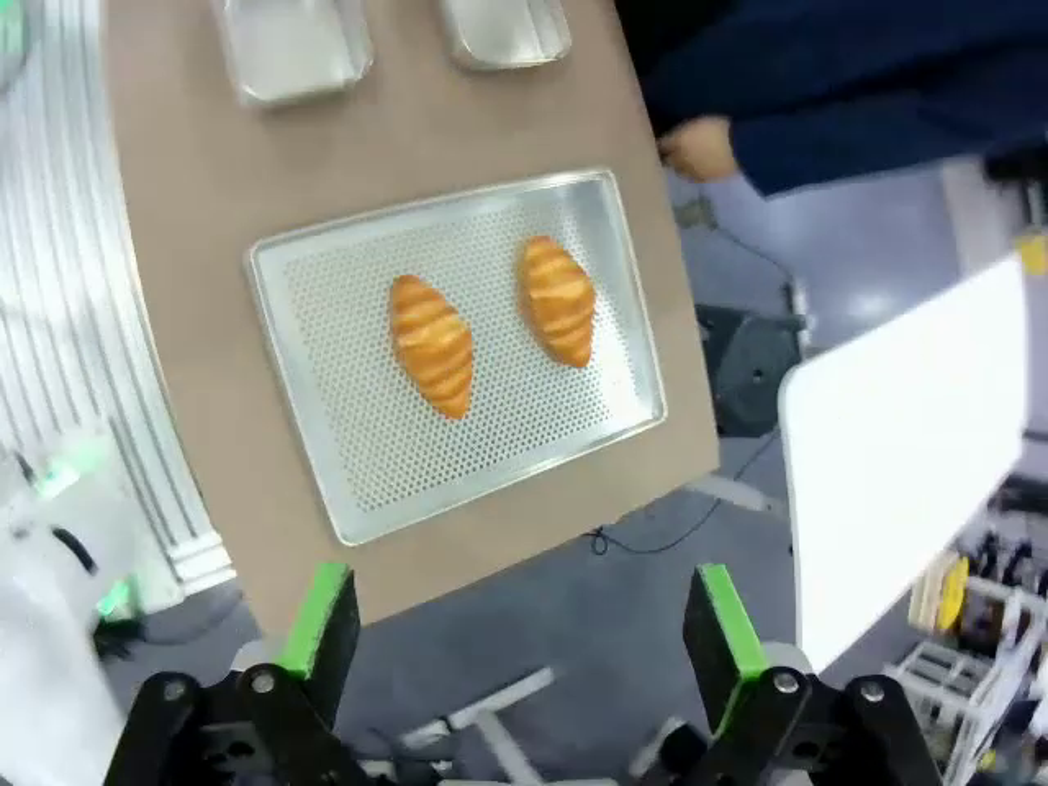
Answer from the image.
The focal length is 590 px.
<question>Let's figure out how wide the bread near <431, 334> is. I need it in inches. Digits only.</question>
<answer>2.8</answer>
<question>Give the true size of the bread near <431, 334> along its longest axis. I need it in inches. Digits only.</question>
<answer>5.2</answer>
